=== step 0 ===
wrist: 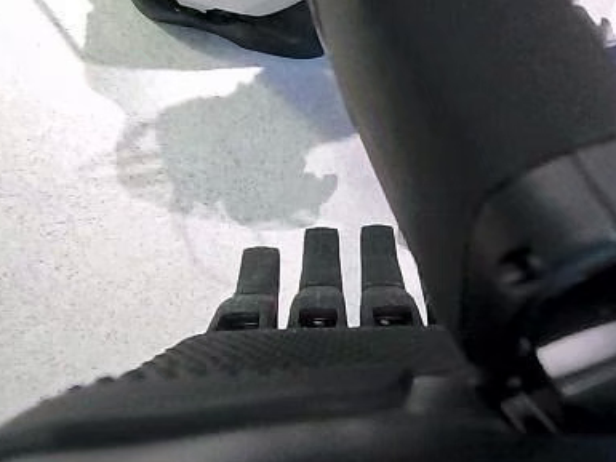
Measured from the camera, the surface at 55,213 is 490 mm away.
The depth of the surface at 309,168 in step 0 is 505 mm.
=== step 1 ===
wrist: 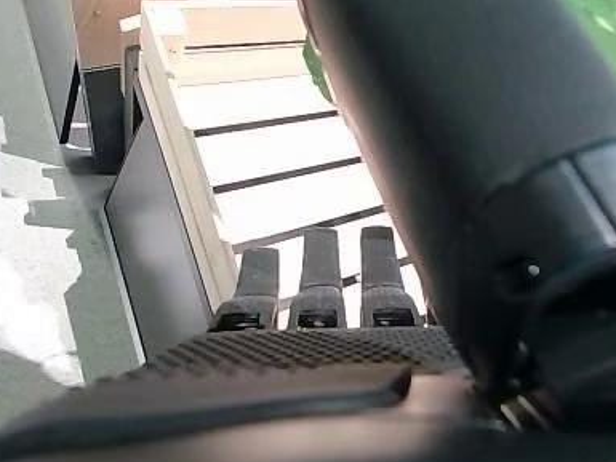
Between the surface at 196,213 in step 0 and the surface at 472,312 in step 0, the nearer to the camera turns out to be the surface at 472,312 in step 0.
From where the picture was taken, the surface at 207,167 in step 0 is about 494 mm away.
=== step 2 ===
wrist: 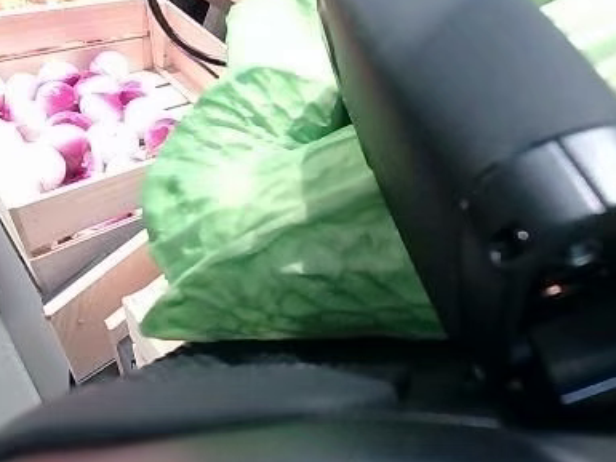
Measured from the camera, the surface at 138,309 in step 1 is 783 mm away.
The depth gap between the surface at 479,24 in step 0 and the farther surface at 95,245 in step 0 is 439 mm.
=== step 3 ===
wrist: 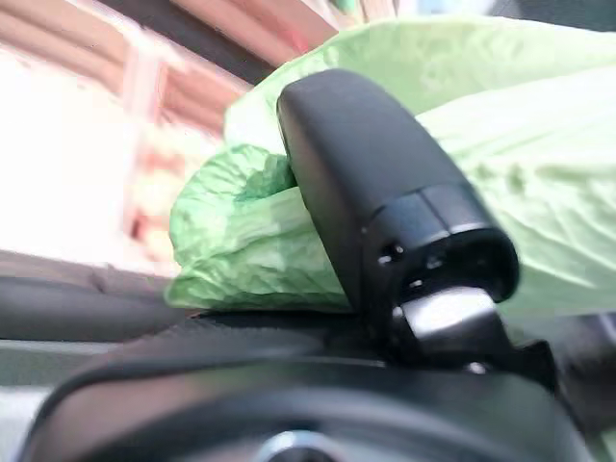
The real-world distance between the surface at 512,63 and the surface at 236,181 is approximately 110 mm.
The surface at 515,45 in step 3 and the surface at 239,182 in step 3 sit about 112 mm from each other.
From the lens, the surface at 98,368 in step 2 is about 618 mm away.
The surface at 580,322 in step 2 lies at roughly 57 mm from the camera.
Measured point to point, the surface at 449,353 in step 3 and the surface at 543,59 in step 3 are 111 mm apart.
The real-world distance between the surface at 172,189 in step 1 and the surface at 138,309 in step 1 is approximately 334 mm.
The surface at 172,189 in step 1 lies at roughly 513 mm from the camera.
